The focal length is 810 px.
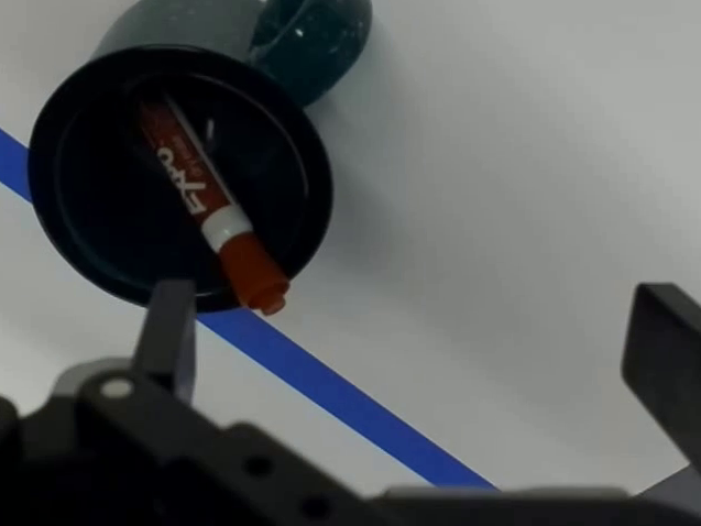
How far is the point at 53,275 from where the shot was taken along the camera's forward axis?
1.287 feet

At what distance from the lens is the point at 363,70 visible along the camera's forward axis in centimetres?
34.0

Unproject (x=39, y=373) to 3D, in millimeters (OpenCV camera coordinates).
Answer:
(-170, 61, 429)

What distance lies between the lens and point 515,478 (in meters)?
0.48

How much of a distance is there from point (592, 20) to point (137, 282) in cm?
20.8

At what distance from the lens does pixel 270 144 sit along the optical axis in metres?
0.29

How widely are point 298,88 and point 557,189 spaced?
0.533 feet

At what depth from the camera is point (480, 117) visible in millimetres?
354

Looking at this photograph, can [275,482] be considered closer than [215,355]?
Yes

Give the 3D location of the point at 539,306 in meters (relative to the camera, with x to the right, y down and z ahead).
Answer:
(0.092, 0.021, 0.413)

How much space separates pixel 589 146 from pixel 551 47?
0.05 metres

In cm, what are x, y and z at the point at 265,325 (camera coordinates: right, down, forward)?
(-4.4, 3.2, 41.4)

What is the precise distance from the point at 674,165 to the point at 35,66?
28.2 centimetres

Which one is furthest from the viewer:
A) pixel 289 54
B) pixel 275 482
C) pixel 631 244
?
pixel 631 244

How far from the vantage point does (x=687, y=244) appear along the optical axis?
0.40m

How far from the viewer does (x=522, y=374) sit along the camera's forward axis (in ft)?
1.44

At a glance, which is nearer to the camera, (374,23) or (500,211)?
(374,23)

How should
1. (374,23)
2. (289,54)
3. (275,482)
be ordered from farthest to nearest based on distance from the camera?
(374,23) → (289,54) → (275,482)

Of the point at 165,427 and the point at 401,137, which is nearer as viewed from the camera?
the point at 165,427

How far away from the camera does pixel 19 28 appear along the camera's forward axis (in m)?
0.32

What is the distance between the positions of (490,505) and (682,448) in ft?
0.21

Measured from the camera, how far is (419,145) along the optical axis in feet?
1.18

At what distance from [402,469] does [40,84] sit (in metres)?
0.29
